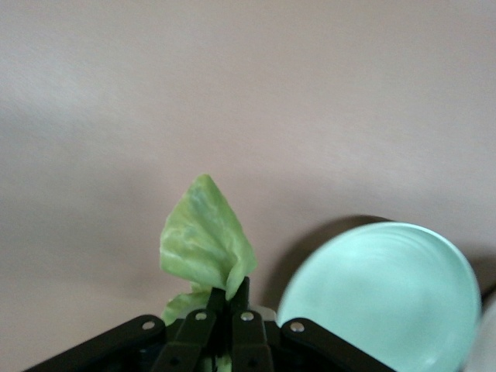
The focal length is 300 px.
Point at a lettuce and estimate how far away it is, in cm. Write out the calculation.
Position in the image: (202, 240)
Endpoints: (159, 260), (241, 227)
Size in the image = √((241 − 159)² + (260 − 227)²) = 88 px
Physical size ≈ 4.0 cm
Depth = focal length × physical size / size in the image = 300 × 4.0 / 88 = 13.6 cm
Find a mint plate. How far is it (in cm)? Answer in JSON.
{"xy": [387, 294], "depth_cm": 28.3}
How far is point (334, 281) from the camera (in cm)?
27.4
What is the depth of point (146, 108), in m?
0.243
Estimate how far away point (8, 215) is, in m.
0.242
